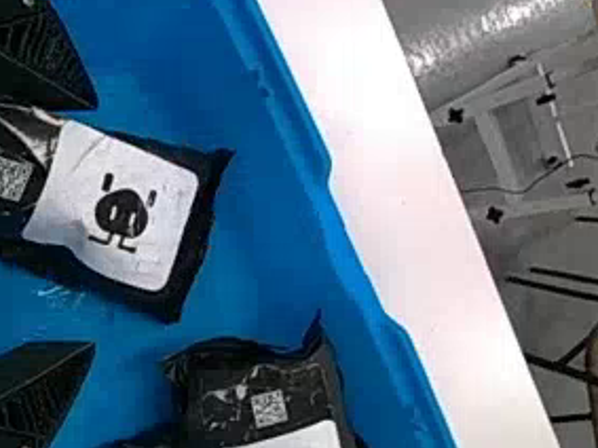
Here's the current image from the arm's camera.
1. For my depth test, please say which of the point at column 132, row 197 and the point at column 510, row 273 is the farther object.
Out of the point at column 132, row 197 and the point at column 510, row 273, the one further from the camera is the point at column 510, row 273.
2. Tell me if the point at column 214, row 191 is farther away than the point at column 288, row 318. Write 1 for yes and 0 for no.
0
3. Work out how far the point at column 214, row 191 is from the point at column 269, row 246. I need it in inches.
From the point at column 214, row 191 to the point at column 269, row 246 it is 1.9 in.
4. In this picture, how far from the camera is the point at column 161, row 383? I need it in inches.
From the lens, the point at column 161, row 383 is about 8.9 in away.
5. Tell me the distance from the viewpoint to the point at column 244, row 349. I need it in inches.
From the lens, the point at column 244, row 349 is about 8.1 in away.
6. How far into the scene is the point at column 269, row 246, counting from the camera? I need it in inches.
From the viewpoint of this photo, the point at column 269, row 246 is 9.5 in away.
